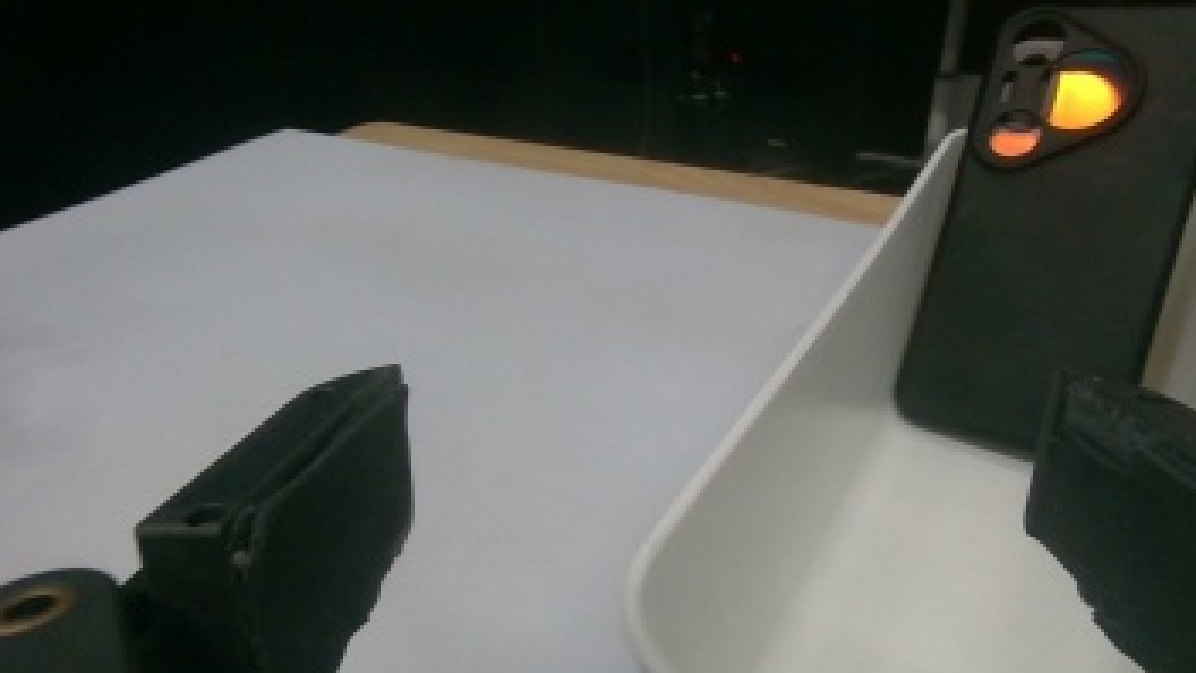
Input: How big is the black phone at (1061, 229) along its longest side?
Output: 164mm
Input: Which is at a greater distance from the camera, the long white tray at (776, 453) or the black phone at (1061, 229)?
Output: the black phone
